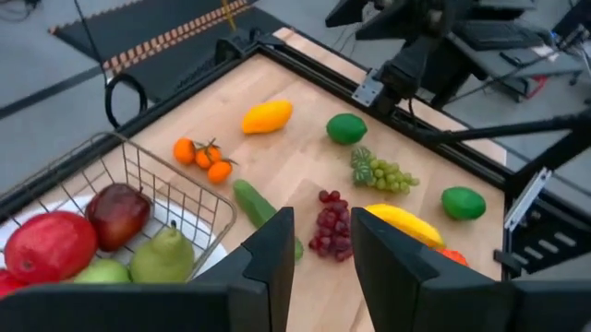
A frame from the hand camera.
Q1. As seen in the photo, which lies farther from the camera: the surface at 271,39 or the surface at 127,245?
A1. the surface at 271,39

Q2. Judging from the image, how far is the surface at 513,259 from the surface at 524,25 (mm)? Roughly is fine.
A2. 1180 mm

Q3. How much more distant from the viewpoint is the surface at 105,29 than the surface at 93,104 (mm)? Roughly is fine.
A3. 386 mm

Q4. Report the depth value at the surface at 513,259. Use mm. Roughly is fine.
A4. 593 mm

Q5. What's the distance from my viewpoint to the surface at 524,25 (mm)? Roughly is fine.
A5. 1272 mm

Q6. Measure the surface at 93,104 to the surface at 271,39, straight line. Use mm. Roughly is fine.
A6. 1304 mm

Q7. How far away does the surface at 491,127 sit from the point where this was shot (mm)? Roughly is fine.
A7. 651 mm

